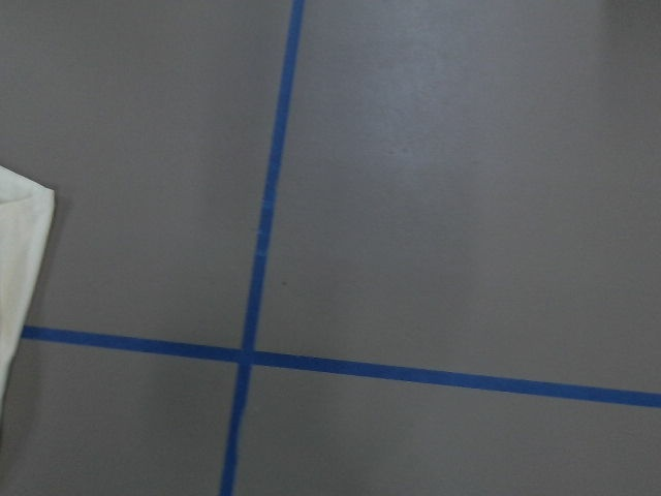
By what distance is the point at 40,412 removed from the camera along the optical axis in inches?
13.90

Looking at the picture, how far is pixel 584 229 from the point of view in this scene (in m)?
0.362

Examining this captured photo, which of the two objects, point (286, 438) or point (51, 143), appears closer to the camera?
point (286, 438)

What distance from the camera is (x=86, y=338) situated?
0.360 m

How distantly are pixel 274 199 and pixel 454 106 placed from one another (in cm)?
16.0

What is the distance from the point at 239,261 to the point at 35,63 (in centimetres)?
23.9

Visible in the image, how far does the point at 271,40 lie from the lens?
0.389m

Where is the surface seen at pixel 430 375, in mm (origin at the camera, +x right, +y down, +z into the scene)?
(72, 95, 351)

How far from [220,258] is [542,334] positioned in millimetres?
248

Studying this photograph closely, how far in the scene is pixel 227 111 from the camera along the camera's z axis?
0.382 m

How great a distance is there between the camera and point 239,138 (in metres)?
0.378

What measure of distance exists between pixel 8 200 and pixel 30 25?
150 mm

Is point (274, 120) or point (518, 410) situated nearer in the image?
point (518, 410)

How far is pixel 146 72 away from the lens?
0.388m

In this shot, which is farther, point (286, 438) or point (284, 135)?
point (284, 135)

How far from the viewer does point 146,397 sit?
13.89 inches

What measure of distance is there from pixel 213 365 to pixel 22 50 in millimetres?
305

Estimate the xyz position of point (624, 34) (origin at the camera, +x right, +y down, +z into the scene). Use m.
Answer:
(0.236, -0.171, 0.383)

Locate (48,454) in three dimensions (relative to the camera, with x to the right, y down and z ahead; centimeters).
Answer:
(-20.8, 15.2, 34.9)

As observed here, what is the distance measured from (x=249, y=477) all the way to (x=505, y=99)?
13.62 inches

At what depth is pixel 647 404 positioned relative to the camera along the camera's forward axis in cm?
34.5
